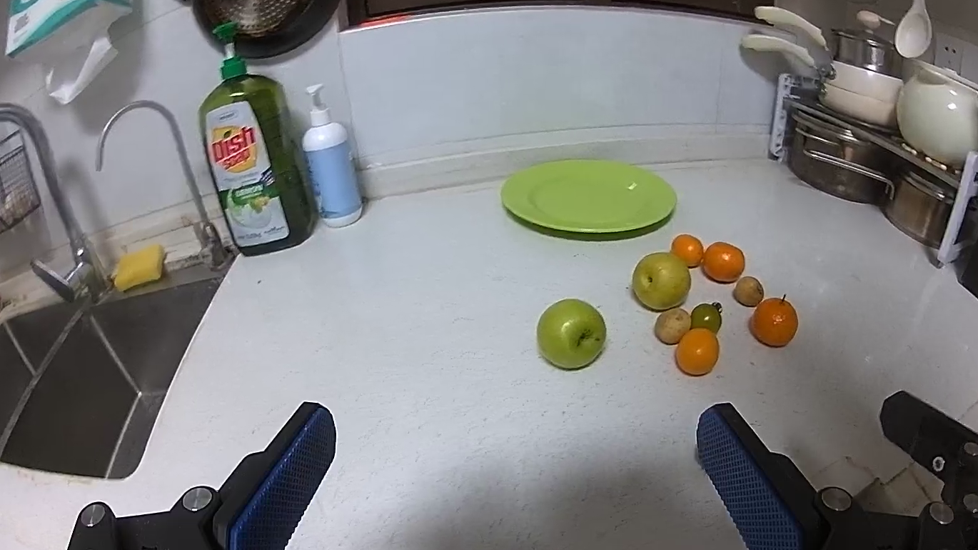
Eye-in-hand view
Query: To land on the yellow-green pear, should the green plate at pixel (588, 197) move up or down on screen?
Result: Down
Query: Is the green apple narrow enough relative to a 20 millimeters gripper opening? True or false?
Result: False
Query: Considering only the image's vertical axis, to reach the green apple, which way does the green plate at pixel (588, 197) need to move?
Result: Down
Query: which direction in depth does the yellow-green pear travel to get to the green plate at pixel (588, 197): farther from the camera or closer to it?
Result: Farther
